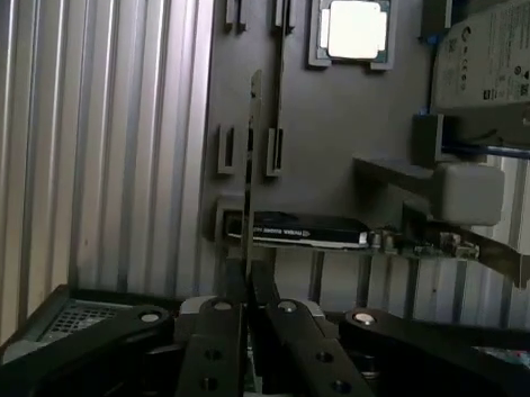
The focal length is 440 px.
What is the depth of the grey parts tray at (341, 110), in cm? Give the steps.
Physical size ≈ 16.2 cm
Edge pixels: (209, 99), (413, 113)
Size in pixels = √((413 − 209)² + (113 − 99)²) = 204 px
Depth = focal length × physical size / size in pixels = 440 × 16.2 / 204 = 34.9 cm
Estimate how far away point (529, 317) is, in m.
0.365
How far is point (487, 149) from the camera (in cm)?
27.9
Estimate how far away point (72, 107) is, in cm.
35.5
